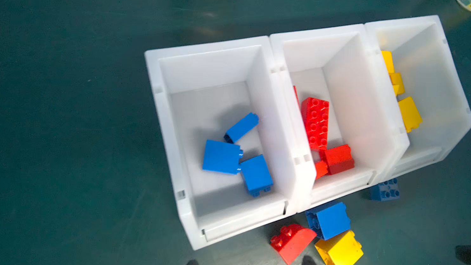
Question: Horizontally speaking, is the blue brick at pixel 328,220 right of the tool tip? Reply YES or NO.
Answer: YES

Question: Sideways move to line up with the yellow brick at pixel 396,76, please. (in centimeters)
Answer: Right: 23.0 centimeters

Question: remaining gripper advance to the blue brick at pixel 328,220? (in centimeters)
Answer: 12.4 centimeters

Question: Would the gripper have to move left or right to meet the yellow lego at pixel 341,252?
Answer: Right

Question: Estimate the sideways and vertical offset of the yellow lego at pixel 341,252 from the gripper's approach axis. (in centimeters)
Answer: Right: 11.0 centimeters, down: 14.2 centimeters

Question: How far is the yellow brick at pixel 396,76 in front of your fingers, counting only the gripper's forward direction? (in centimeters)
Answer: 26.9 centimeters

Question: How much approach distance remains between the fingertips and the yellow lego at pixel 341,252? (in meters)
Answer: 0.107 meters

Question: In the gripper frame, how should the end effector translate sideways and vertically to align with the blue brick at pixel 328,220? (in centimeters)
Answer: Right: 9.6 centimeters, down: 11.1 centimeters

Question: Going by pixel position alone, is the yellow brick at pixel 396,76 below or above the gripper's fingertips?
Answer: Above

